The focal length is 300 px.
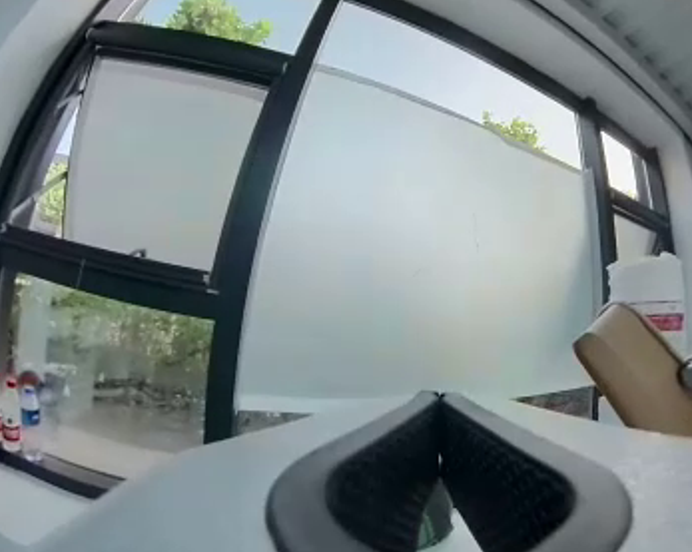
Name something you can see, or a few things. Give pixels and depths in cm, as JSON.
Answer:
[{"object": "container", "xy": [645, 369], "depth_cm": 16.9}]

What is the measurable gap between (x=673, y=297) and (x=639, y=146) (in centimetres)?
199.6

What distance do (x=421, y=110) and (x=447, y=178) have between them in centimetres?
33.0

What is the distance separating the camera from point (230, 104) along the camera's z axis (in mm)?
1005

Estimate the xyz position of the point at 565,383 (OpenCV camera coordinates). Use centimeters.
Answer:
(100.5, 55.1, 114.4)

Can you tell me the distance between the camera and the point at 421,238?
1.079 metres

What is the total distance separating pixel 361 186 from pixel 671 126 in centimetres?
247.7

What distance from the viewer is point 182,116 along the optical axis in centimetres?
97.0

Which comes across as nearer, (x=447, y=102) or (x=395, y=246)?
(x=395, y=246)

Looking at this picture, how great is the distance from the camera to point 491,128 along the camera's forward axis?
121.4 cm

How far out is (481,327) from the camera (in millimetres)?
1086

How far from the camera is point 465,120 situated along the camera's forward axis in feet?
3.889

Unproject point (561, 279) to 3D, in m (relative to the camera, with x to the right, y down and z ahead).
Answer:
(1.026, 0.038, 1.200)

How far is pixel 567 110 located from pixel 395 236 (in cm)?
157.3

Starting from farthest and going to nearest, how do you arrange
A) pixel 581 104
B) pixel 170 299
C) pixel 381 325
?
pixel 581 104 > pixel 381 325 > pixel 170 299

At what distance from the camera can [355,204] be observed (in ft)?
3.430

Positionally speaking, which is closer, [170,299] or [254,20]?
[170,299]

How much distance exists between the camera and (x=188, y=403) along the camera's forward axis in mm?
901
